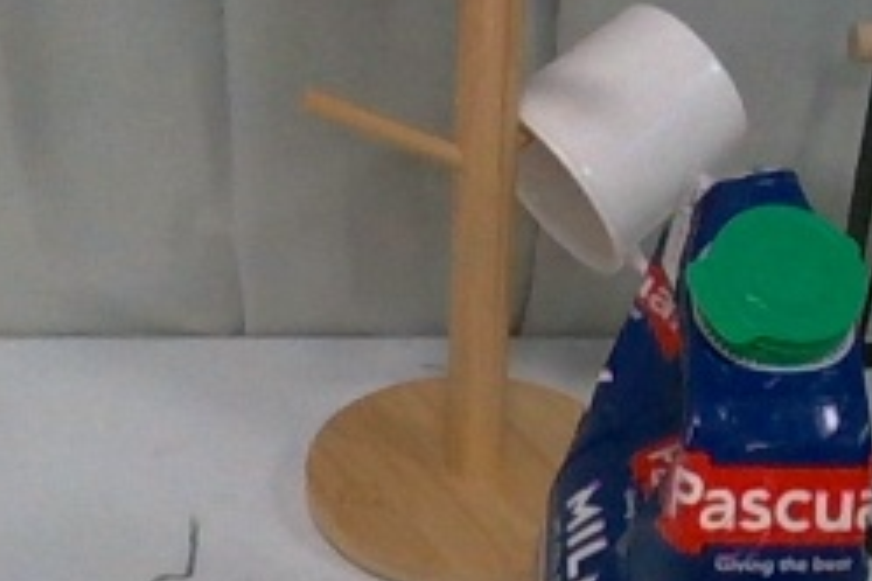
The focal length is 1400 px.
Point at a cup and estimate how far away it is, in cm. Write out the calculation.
Pixel: (632, 113)
Opposite edges: (533, 217), (704, 47)
Span in pixels = sqrt((704 - 533)**2 + (217 - 47)**2) = 241 px
Physical span ~ 8.2 cm
Depth = focal length * physical span / span in pixels = 1400 * 8.2 / 241 = 47.6 cm
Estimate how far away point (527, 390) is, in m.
0.573
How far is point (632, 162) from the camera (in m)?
0.460
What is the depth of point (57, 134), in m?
0.553
